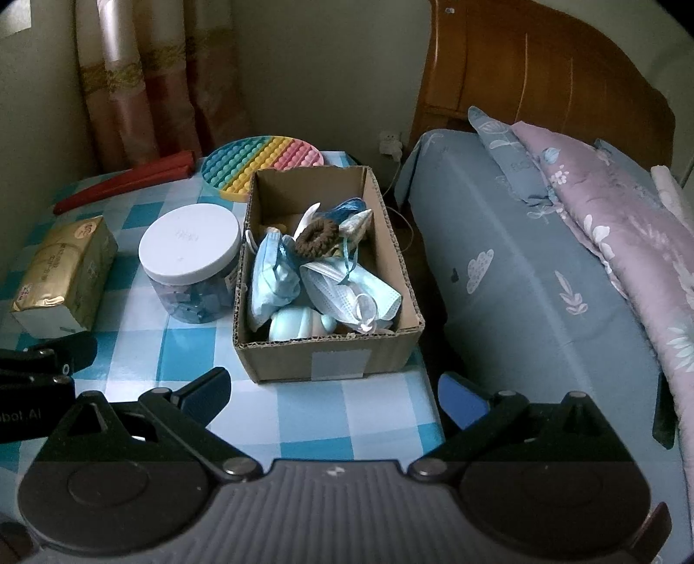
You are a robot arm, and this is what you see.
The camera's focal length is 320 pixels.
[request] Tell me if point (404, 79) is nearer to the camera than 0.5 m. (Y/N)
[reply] N
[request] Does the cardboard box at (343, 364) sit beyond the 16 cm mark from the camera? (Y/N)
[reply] Y
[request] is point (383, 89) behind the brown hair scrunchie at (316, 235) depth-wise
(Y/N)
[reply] Y
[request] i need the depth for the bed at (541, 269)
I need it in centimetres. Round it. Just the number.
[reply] 54
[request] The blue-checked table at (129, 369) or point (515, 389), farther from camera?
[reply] point (515, 389)
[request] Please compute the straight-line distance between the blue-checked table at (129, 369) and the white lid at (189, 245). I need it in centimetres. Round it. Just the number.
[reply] 13
